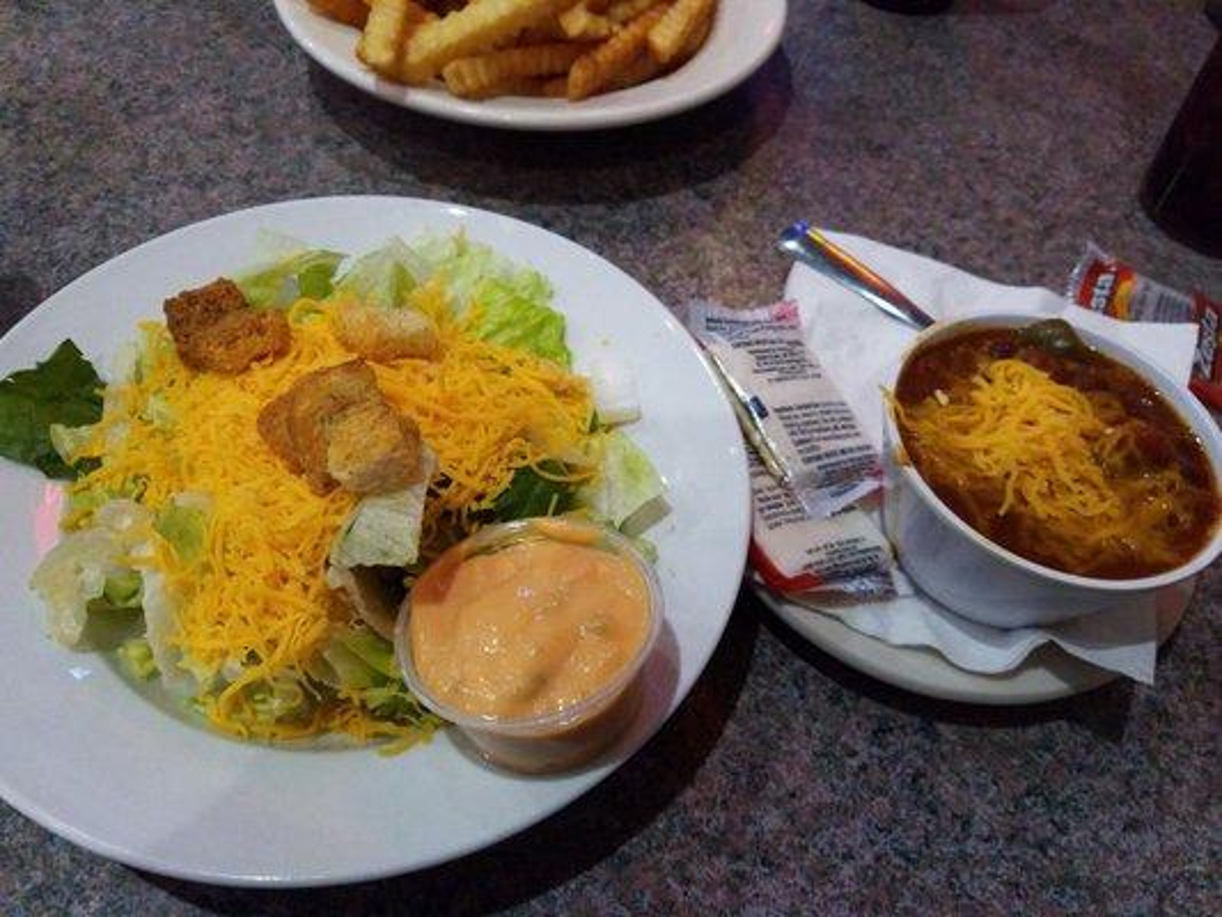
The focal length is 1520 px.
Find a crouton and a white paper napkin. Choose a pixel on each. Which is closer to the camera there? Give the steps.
Crouton: at (342, 432), depth ≈ 41.4 cm
White paper napkin: at (876, 361), depth ≈ 50.5 cm
Compare the depths: 41.4 < 50.5
Closer to the camera: crouton
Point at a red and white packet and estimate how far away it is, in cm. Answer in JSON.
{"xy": [1152, 306], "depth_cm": 54.3}
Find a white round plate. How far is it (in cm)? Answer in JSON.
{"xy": [952, 677], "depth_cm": 44.0}
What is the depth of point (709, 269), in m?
0.581
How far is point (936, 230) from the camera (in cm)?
61.2
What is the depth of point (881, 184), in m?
0.630
